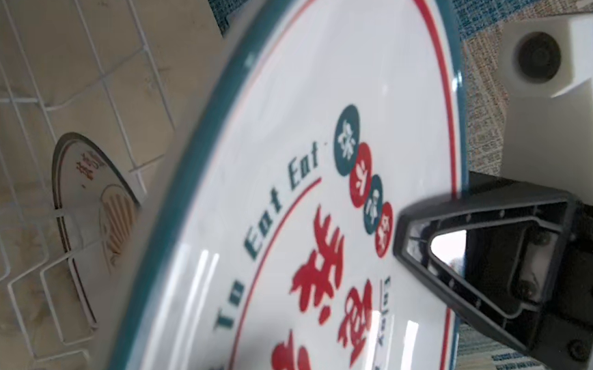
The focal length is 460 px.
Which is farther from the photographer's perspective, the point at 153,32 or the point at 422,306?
the point at 153,32

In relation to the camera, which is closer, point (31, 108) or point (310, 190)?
point (310, 190)

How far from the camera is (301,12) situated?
73 mm

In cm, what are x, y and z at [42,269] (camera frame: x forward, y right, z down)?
(35.0, -20.2, 6.3)

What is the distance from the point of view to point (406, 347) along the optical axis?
0.19 metres

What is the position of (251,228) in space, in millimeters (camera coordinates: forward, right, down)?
(79, -8, 7)

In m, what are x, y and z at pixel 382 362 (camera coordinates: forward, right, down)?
(0.175, 0.031, 0.061)

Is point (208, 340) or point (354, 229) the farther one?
point (354, 229)

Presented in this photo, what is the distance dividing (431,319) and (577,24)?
13.2 centimetres

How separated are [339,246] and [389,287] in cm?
5.2

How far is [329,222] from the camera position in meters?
0.12

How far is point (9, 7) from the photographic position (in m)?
0.40

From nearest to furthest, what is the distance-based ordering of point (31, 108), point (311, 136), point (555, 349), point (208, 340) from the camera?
1. point (208, 340)
2. point (311, 136)
3. point (555, 349)
4. point (31, 108)

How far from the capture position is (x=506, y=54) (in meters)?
0.23

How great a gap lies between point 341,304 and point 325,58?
67mm

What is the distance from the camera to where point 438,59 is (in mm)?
157

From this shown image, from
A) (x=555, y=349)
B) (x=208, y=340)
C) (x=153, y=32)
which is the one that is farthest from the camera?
(x=153, y=32)

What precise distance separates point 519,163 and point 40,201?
35.2 centimetres

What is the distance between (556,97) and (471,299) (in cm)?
9.5

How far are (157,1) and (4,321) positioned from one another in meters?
0.43

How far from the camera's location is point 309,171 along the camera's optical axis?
0.10 meters

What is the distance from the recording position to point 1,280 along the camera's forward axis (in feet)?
1.07

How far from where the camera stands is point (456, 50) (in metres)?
0.16
